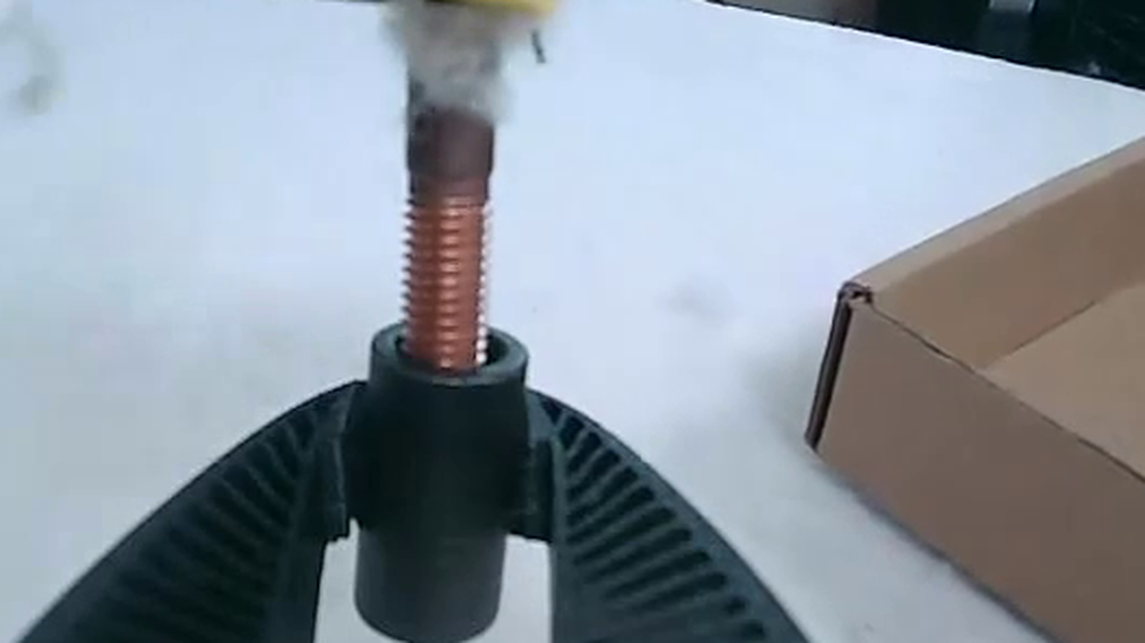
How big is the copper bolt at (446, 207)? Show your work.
Physical span ≈ 3.0 cm
Edges: (440, 370), (451, 112)
Apparent span = √((451 - 440)² + (370 - 112)²) = 258 px
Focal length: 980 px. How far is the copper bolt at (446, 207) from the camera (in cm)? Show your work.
Depth = focal length · physical span / apparent span = 980 · 3.0 / 258 = 11.4 cm
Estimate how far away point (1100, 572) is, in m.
0.156
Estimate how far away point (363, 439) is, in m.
0.120
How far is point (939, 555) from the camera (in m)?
0.189
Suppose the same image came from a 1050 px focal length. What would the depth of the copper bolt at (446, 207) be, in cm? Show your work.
Depth = focal length · physical span / apparent span = 1050 · 3.0 / 258 = 12.2 cm
